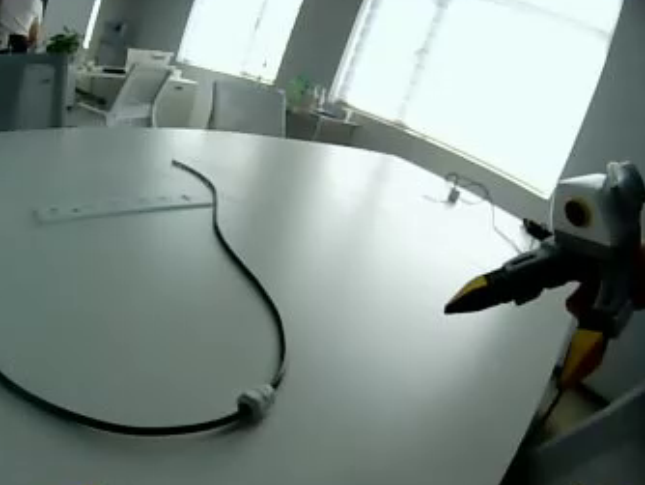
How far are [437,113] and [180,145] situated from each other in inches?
85.94

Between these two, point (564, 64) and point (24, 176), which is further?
point (564, 64)

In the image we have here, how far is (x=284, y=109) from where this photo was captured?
7.131 ft

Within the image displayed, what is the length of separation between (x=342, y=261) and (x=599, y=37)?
8.204 feet

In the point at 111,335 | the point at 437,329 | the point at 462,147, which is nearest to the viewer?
the point at 111,335

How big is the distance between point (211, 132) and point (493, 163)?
74.92 inches

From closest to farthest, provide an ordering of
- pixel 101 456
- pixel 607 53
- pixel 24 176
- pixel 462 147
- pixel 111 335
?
1. pixel 101 456
2. pixel 111 335
3. pixel 24 176
4. pixel 607 53
5. pixel 462 147

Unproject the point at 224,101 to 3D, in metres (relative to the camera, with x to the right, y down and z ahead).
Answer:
(-0.464, -0.693, 1.862)

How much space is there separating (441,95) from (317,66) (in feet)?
3.81

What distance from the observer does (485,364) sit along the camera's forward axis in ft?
1.50

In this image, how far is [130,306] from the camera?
0.36 metres

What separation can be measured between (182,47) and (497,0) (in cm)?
384.6

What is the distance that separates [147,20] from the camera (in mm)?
5209

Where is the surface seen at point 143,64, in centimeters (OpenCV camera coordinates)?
(-116.7, -122.7, 236.3)

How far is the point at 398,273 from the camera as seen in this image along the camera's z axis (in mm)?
629

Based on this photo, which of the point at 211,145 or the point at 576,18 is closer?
the point at 211,145

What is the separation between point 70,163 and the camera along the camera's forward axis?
67.3 cm

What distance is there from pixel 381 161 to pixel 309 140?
103.4 centimetres

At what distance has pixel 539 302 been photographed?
757 millimetres

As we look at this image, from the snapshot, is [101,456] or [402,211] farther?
[402,211]

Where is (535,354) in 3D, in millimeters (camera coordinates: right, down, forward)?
(315, 154, 526)

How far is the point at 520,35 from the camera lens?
223.9 centimetres

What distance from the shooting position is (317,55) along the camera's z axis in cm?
329.1
